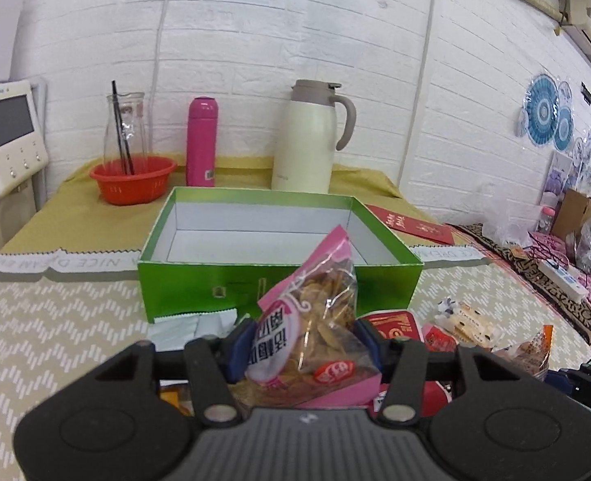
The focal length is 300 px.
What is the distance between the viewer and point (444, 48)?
67.7 cm

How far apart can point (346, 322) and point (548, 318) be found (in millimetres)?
437

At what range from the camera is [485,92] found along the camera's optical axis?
30.41 inches

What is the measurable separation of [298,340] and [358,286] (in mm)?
184

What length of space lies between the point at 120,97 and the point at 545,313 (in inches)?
31.99

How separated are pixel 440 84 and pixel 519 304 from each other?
0.662m

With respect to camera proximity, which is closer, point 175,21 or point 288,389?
point 288,389

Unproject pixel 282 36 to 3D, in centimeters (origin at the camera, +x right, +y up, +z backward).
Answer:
(-3.7, 47.0, -58.9)

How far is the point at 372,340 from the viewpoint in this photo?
11.3cm

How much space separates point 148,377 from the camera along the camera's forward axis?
0.072 m

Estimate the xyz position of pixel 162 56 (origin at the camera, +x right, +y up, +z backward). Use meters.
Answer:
(-0.300, 0.409, -0.540)

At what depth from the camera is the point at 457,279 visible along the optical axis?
0.422 metres

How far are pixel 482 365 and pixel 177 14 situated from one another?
0.762 metres

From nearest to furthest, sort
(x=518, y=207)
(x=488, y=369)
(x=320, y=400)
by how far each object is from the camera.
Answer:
(x=488, y=369) → (x=320, y=400) → (x=518, y=207)

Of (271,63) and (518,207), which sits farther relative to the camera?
(518,207)

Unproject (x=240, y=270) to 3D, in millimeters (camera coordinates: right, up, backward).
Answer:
(-47, -25, -256)

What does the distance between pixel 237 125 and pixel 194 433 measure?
696 mm

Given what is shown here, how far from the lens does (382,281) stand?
295 mm

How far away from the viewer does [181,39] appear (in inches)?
21.04

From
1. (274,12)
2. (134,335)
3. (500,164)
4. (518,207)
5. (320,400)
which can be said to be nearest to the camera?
(320,400)

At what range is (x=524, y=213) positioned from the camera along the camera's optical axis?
3.547 ft

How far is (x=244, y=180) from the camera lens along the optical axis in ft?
2.345

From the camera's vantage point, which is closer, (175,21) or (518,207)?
(175,21)
